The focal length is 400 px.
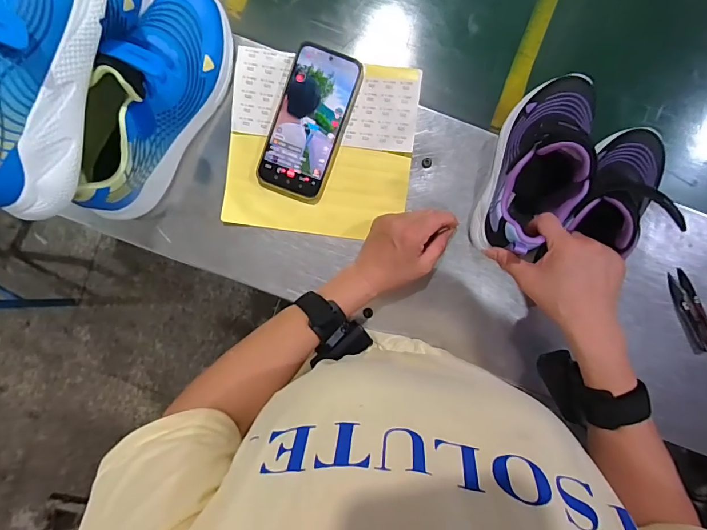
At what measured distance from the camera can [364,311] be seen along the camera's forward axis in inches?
18.77

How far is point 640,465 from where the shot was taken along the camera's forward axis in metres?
0.32

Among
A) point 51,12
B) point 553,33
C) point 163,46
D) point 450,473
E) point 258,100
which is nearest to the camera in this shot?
point 450,473

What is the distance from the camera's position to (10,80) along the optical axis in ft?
1.01

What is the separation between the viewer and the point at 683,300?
1.409ft

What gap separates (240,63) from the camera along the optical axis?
1.507 feet

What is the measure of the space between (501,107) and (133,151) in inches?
15.86

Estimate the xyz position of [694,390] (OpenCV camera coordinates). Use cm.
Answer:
(39.4, 14.6, 44.2)

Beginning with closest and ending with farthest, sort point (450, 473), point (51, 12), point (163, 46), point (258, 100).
point (450, 473) → point (51, 12) → point (163, 46) → point (258, 100)

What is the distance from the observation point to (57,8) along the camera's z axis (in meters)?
0.32

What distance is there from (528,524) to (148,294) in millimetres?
1183

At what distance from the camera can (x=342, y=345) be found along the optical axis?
1.416 feet

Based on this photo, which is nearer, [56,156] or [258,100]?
[56,156]

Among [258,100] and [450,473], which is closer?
[450,473]

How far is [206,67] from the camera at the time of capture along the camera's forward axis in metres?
0.44

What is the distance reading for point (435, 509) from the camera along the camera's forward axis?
20.5 centimetres

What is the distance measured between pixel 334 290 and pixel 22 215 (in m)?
0.28

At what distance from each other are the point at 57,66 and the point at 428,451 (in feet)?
1.27

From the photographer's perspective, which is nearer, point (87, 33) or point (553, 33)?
point (87, 33)

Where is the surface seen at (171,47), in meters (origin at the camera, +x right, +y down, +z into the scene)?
(-0.181, -0.218, 0.418)

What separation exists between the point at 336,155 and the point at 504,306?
26.1 cm

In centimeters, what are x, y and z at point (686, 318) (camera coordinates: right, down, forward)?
(37.0, 6.0, 42.5)

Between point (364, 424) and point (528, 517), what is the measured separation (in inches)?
3.98
